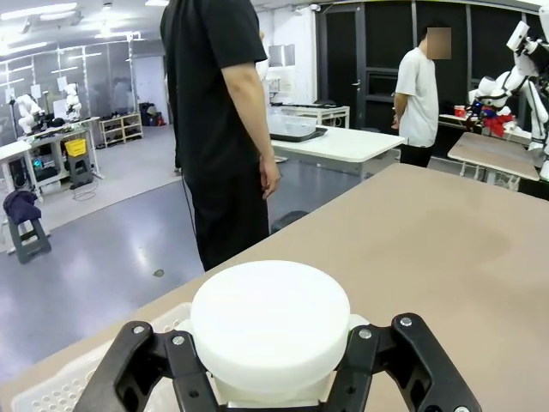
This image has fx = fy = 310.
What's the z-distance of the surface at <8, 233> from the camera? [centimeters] 235.5 cm or so.
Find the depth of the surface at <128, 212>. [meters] The surface at <128, 212> sits about 2.756 m away.
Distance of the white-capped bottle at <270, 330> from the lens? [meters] 0.088 m from the camera.
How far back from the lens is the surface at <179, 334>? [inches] It's about 4.0 in away.
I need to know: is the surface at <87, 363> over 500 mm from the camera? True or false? false
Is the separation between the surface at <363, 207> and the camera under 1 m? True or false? true
